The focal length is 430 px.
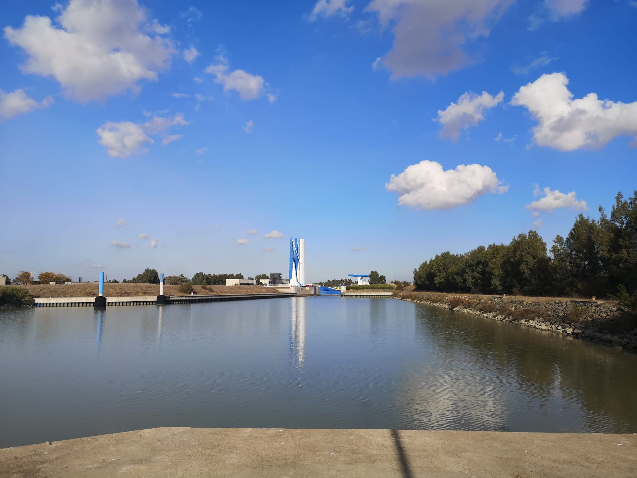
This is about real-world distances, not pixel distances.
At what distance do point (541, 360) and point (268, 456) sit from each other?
1523 cm

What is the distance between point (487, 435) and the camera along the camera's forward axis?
6.59 m

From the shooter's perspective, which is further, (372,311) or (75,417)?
(372,311)

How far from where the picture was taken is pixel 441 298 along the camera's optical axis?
63500 millimetres

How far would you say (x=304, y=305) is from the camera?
6347cm

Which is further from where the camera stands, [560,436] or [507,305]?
[507,305]

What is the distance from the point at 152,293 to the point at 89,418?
64084mm

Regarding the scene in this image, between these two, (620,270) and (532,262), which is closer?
(620,270)

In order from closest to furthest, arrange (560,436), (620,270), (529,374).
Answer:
(560,436) < (529,374) < (620,270)

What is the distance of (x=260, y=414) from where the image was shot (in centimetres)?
1001

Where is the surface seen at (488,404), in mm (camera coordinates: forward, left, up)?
(10914, -4259, -4162)

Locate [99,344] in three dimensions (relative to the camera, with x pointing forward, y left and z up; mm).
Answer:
(21438, 10829, -5195)

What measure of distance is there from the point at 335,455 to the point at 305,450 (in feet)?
1.48

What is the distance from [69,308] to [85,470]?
5292cm

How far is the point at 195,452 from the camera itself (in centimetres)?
586

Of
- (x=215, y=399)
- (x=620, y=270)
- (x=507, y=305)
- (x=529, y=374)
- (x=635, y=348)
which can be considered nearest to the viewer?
(x=215, y=399)

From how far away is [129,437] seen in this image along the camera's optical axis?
6.43 m

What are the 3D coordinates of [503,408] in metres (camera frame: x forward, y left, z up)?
(10.59, -4.52, -4.13)

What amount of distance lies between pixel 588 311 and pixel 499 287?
27.0 m

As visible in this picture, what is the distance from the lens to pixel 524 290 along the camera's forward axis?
48.1m

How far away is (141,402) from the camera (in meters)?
11.1

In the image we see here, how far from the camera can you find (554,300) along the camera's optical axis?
35.4 meters

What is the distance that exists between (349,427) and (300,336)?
53.8 ft
